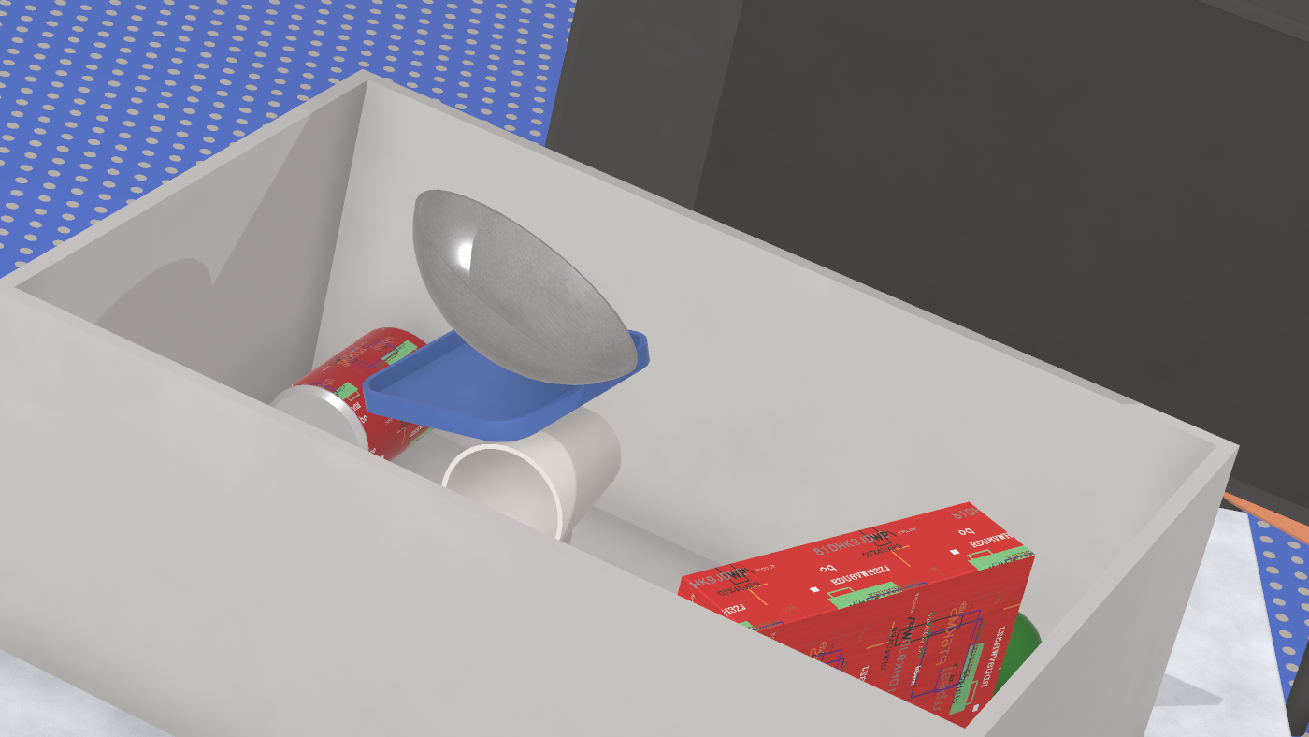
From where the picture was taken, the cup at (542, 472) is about 228 cm away.
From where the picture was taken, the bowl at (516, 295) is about 237 cm away.
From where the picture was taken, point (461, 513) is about 206 cm away.
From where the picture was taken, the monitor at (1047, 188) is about 244 cm away.
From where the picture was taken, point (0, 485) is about 220 cm away.
